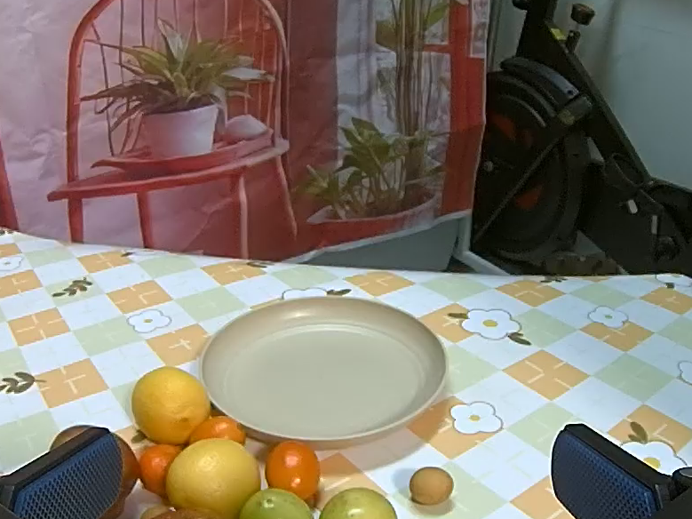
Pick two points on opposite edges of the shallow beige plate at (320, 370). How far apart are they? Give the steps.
Physical size: about 19.5 cm
Edge pixels: (201, 371), (446, 371)
Apparent size = 446 - 201 = 245 px
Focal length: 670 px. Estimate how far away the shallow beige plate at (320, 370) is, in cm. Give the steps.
Distance from the camera = focal length * physical size / apparent size = 670 * 19.5 / 245 = 53.3 cm
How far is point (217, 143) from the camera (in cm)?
117.0
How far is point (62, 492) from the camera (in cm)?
10.0
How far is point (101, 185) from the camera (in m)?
1.08
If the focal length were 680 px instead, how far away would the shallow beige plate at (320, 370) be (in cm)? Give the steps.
Distance from the camera = focal length * physical size / apparent size = 680 * 19.5 / 245 = 54.1 cm
